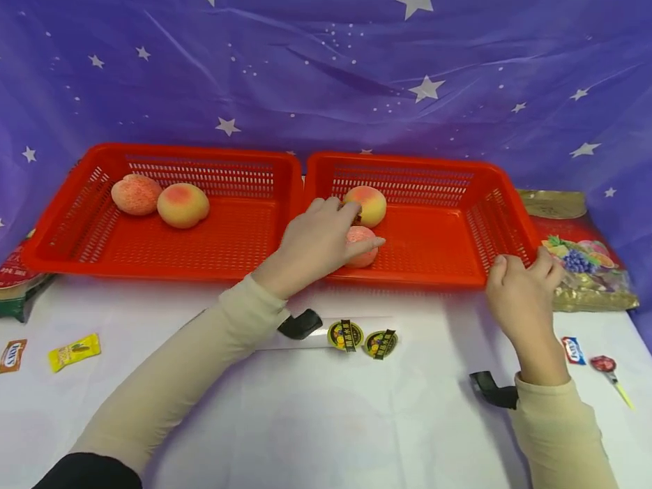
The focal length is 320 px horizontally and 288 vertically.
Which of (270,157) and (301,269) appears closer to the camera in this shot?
(301,269)

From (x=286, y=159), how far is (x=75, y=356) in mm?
436

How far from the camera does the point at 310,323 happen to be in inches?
13.85

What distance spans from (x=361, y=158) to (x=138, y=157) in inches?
15.09

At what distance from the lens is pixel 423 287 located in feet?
1.79

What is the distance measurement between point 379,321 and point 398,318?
1.19 inches

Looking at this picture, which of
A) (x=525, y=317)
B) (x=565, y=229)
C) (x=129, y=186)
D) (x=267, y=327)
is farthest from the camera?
(x=565, y=229)

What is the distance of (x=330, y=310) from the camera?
495mm

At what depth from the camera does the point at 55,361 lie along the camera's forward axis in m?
0.40

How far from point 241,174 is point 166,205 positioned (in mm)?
146

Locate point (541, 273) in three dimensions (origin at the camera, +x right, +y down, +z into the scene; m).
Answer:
(0.271, 0.041, 0.416)

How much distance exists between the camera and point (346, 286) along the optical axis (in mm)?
525

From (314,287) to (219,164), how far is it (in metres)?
0.29

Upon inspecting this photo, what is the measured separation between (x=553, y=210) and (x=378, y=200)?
0.34 metres

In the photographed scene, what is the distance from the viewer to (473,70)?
0.45 metres

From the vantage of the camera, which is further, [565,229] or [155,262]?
[565,229]

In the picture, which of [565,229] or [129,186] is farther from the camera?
[565,229]

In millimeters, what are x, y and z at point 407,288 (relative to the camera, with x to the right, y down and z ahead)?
(136, 83, 541)

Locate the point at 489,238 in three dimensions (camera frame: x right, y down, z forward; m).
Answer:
(0.283, -0.011, 0.568)

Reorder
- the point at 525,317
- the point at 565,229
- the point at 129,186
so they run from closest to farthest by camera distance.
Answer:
the point at 525,317
the point at 129,186
the point at 565,229

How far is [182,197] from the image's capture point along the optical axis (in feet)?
1.64

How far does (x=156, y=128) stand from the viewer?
0.55 metres

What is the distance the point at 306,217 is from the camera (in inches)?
14.01
